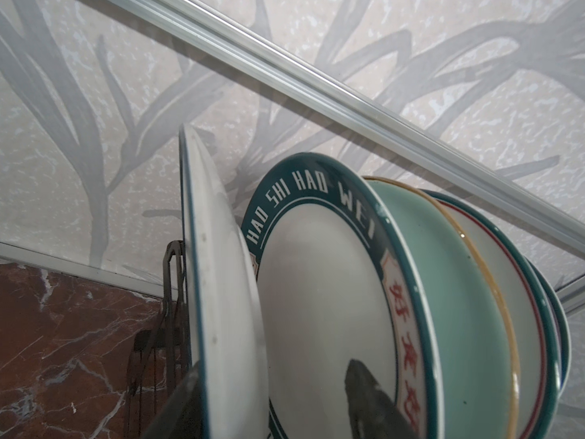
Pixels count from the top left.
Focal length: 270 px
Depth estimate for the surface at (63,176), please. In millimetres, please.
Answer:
345 mm
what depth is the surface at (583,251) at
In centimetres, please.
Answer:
44.3 cm
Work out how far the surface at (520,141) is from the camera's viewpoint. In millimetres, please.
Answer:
365 mm
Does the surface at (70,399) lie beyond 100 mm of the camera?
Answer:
yes
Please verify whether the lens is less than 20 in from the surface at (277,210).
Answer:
yes
